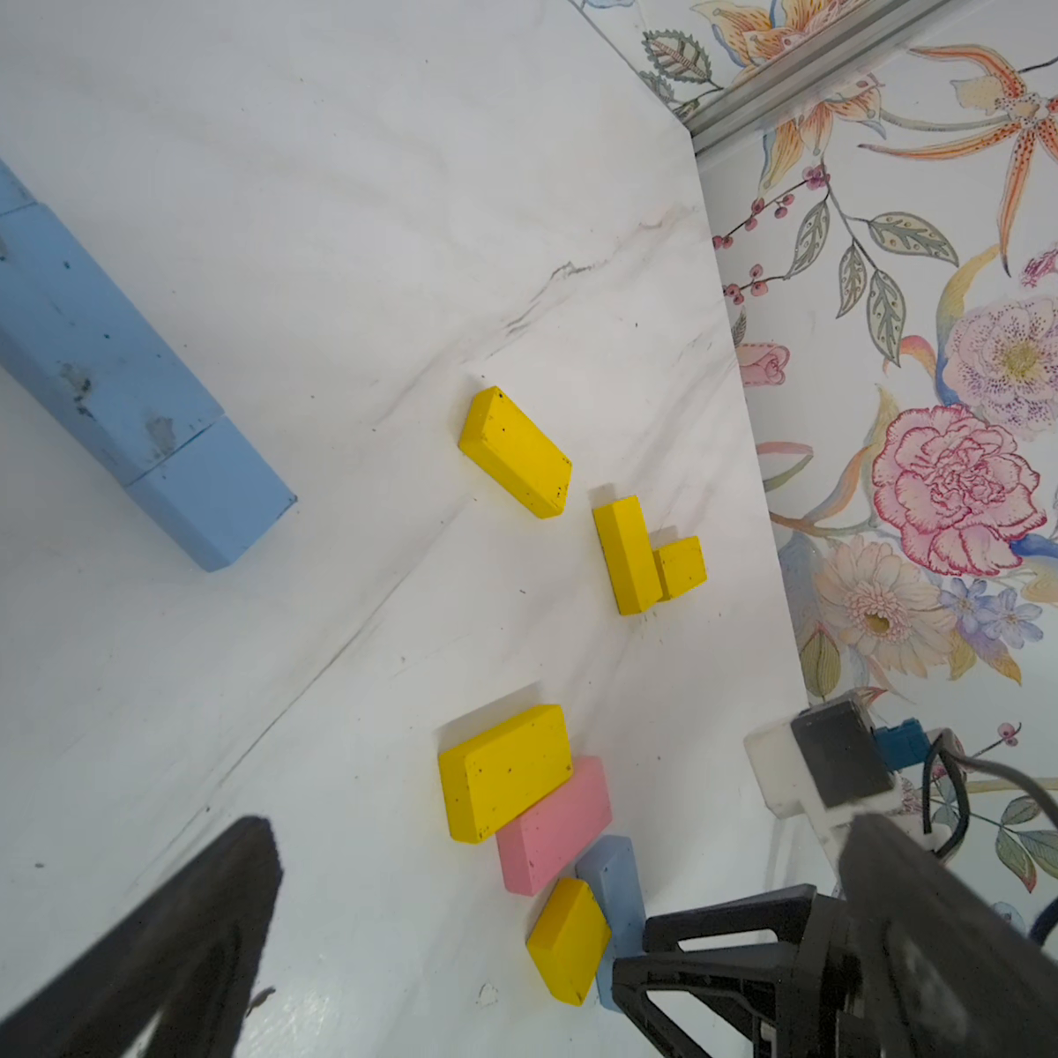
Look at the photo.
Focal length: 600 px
Input: Please estimate the real-world length of the yellow block seen at (503, 443), taking its longest visible dimension. Reply in plain English.
Output: The real-world length of the yellow block seen at (503, 443) comes to approximately 63 millimetres.
Input: Check whether the yellow block seen at (503, 443) measures more than 50 millimetres from side to side. Reply YES or NO.
Output: NO
Input: Could you estimate how far the small blue block seen at (603, 868) is from the camera? Reply in plain English.
Output: The small blue block seen at (603, 868) is at a depth of 262 millimetres.
Input: The yellow block seen at (503, 443) and the light blue block seen at (215, 497): which one is nearer to the camera? Reply in plain English.
Output: Checking the yellow block seen at (503, 443) against the light blue block seen at (215, 497), the one with less depth is the light blue block.
